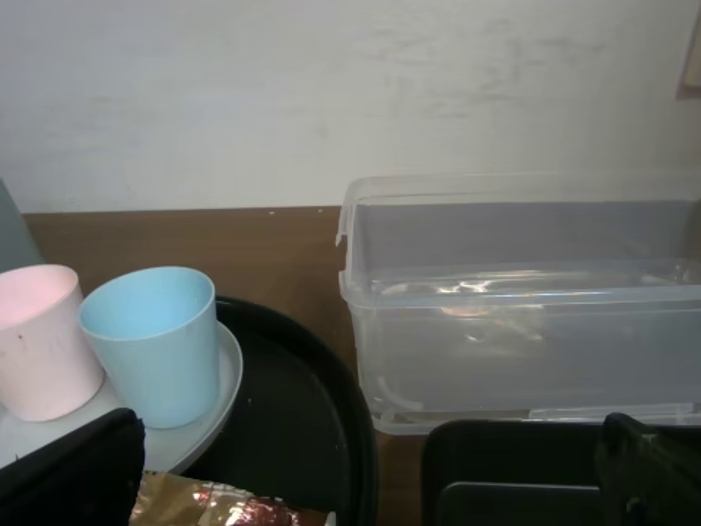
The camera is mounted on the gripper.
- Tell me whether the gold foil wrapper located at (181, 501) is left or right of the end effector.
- left
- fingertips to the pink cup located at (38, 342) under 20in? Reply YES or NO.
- YES
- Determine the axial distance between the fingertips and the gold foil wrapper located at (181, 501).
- 9.4cm
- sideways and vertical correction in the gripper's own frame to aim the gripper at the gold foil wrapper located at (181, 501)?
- left: 9.5cm, down: 13.9cm
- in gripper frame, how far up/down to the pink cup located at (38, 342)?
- down: 8.6cm
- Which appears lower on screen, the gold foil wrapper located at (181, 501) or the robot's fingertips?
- the gold foil wrapper located at (181, 501)
